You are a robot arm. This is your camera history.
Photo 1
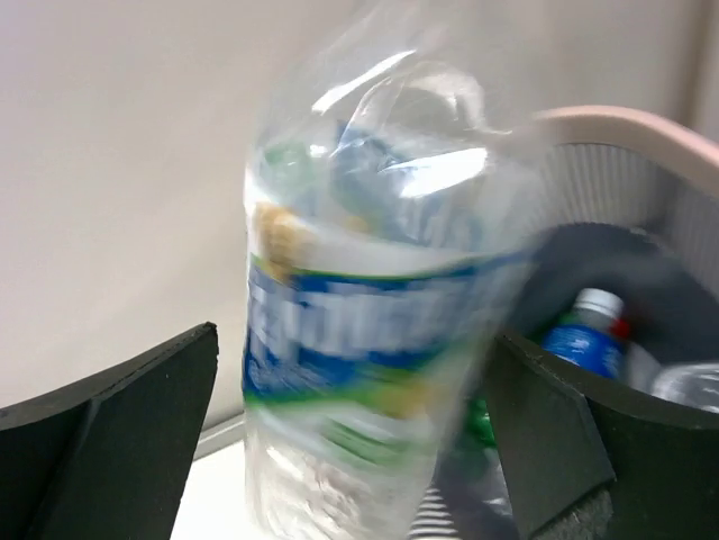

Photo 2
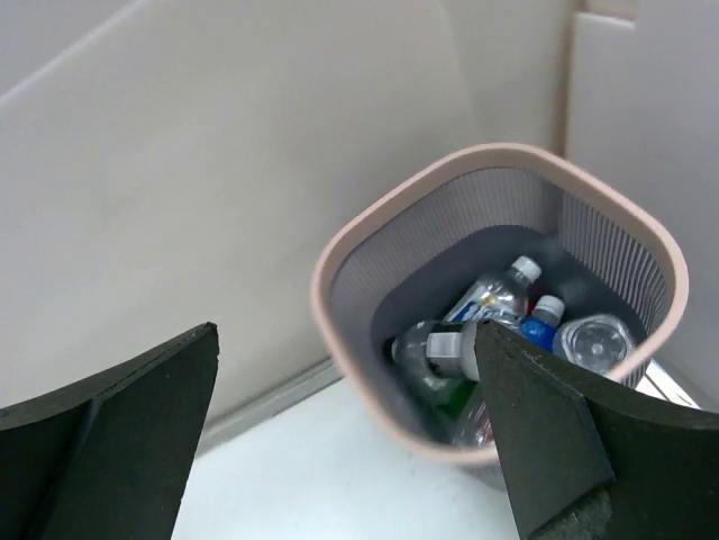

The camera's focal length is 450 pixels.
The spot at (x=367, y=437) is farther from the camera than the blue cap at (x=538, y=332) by 5.7 inches.
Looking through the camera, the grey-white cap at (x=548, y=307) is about 19.4 inches away.
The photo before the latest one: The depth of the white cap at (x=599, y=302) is 14.4 inches.
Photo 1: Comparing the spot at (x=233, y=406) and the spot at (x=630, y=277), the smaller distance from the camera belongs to the spot at (x=630, y=277).
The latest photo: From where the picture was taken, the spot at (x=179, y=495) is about 4.6 inches away.
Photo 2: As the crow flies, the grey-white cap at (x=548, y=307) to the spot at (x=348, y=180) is 10.4 inches.
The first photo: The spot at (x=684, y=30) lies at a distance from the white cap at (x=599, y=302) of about 8.4 inches.
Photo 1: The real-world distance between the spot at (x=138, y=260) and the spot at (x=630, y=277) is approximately 16.7 inches.
